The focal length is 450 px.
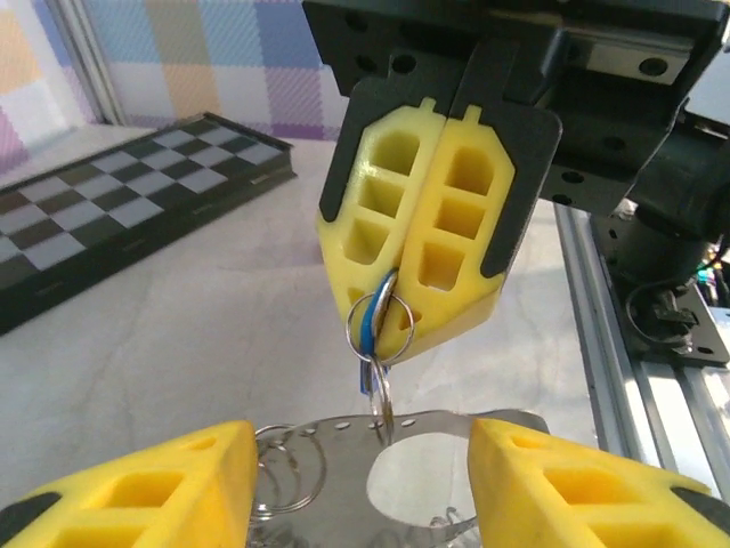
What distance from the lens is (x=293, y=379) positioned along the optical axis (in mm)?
337

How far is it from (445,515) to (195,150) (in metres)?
0.48

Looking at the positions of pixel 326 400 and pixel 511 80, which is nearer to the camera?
pixel 511 80

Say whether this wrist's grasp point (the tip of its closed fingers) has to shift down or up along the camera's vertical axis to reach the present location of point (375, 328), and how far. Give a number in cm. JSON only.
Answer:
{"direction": "up", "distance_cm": 2.2}

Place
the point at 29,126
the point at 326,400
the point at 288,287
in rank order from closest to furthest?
the point at 326,400
the point at 288,287
the point at 29,126

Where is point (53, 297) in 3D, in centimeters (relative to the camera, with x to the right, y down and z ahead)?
(-27.1, 1.9, 39.3)

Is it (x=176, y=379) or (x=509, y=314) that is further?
(x=509, y=314)

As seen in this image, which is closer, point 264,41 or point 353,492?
point 353,492

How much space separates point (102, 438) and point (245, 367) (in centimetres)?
10.6

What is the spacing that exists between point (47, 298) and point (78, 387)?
105 mm

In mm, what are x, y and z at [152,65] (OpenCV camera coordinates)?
(-334, -339, 718)

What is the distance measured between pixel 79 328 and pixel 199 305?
10.1cm

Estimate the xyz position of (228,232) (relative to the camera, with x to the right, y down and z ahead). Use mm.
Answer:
(-140, -46, 482)

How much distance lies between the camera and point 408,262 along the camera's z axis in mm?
109

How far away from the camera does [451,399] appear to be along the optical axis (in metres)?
0.32

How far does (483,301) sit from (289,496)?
0.730 feet

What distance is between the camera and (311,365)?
0.35 m

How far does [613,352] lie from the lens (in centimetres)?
34.7

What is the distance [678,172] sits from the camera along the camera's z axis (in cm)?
31.3

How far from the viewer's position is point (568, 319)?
376mm

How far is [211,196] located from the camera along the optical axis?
0.48m

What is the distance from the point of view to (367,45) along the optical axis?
0.407 feet

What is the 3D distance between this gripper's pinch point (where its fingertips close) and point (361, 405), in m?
0.23

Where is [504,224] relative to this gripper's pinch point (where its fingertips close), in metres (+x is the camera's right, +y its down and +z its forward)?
(0.033, -0.047, 0.009)

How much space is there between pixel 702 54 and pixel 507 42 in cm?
4.5

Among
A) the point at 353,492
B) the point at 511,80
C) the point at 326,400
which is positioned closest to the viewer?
the point at 511,80

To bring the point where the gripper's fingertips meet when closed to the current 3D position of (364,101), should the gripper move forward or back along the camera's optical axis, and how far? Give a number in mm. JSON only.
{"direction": "forward", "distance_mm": 21}
